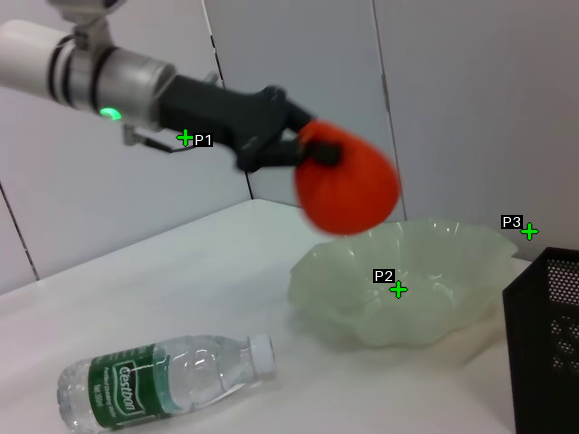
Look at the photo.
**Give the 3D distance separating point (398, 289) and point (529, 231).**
roughly 16.0cm

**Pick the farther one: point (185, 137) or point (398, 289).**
point (185, 137)

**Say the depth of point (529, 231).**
roughly 60.5cm

